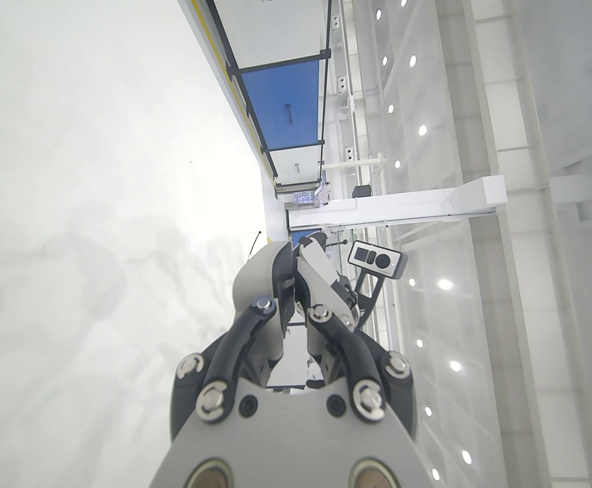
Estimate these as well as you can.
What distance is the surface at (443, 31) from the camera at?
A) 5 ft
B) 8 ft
B

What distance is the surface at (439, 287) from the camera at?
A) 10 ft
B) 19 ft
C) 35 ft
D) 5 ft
A

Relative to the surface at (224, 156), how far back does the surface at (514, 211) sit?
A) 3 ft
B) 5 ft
B

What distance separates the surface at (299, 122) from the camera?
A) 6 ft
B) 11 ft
A

